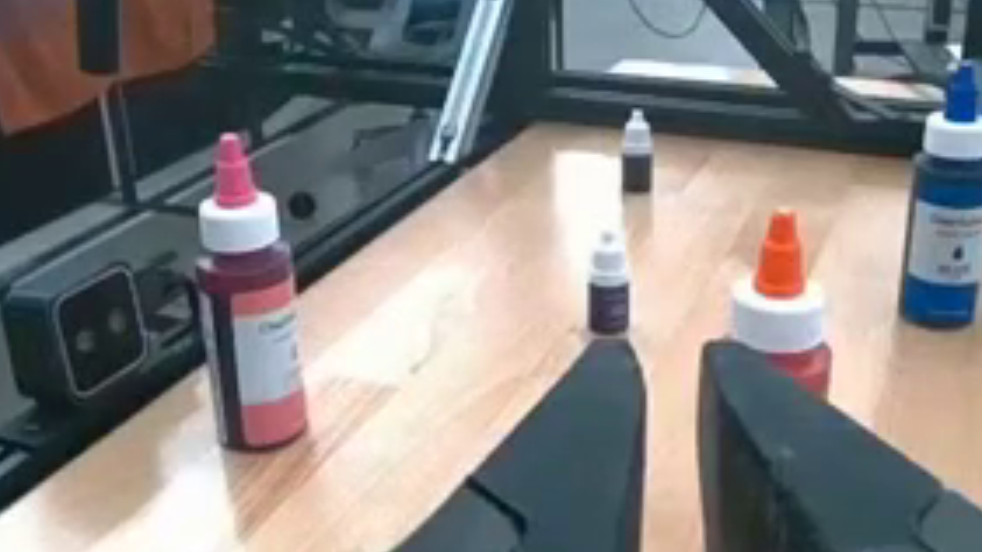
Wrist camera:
> Suppose the right side of the image were blacked out. Would the red bottle at [246, 281] be hidden?
Options: no | yes
no
> If the blue bottle at [945, 235] and the orange-capped bottle at [774, 298] swapped places, would the blue bottle at [945, 235] end up farther from the camera than it is now?
Options: yes | no
no
> Drawing a vertical line through the orange-capped bottle at [774, 298], how many of the red bottle at [246, 281] and the orange-capped bottle at [774, 298] lie strictly to its left in the picture: none or one?
Options: one | none
one
> If the blue bottle at [945, 235] were moved halfway toward the orange-capped bottle at [774, 298], would it then be right of the orange-capped bottle at [774, 298] in the camera's view?
Options: yes | no
yes
> Suppose someone stood far beyond both objects, looking straight back toward the camera. Which would be farther from them, the orange-capped bottle at [774, 298] or the blue bottle at [945, 235]?
Options: the orange-capped bottle | the blue bottle
the orange-capped bottle
